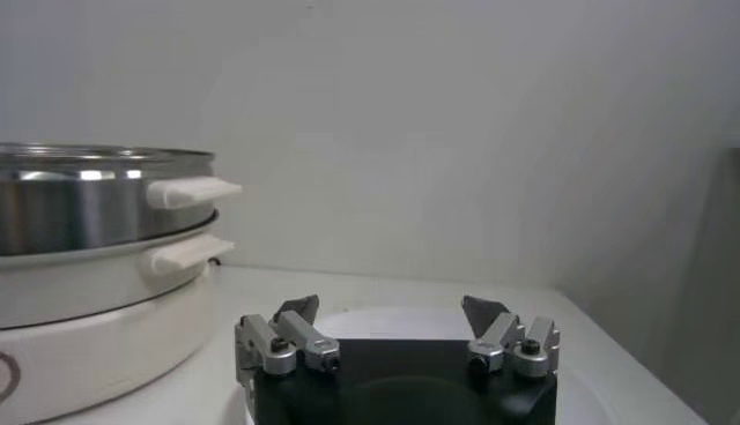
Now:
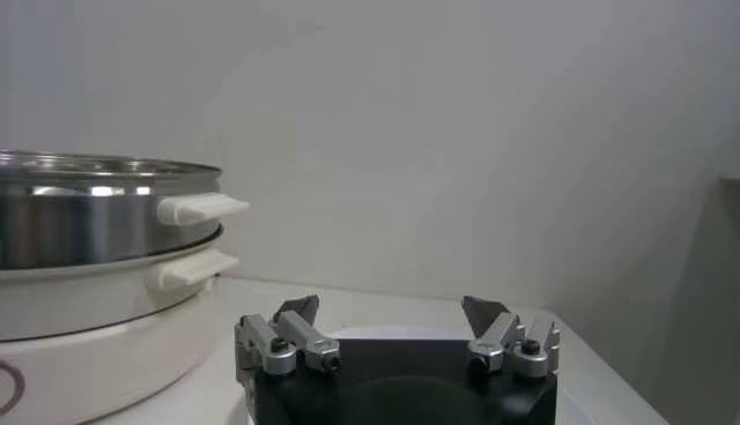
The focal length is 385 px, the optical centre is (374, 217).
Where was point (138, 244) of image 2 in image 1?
[130, 228]
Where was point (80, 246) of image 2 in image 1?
[72, 231]
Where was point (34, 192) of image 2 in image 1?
[21, 177]
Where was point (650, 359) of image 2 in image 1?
[656, 338]
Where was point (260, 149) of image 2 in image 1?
[257, 136]
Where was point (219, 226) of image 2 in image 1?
[214, 212]
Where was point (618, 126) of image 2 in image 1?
[620, 101]
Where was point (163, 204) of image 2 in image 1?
[153, 188]
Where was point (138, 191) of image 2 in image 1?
[128, 174]
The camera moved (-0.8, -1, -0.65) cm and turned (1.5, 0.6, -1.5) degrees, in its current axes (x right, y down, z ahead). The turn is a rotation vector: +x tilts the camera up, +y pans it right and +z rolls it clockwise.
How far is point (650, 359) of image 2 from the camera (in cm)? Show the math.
Match in image 1: (656, 338)
Lens distortion: small
With the camera's turn undone = (656, 338) rotated by (-1.5, -0.6, 1.5) degrees = (649, 356)
Shift in y = 356 - 359 = -3 px, too small to triangulate
Depth ≈ 68.7 cm
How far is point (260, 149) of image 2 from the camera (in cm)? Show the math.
Match in image 1: (257, 136)
Lens distortion: small
With the camera's turn undone = (257, 136) rotated by (-1.5, -0.6, 1.5) degrees = (255, 143)
Shift in y = 143 - 149 = -6 px, too small to triangulate
Depth ≈ 68.2 cm
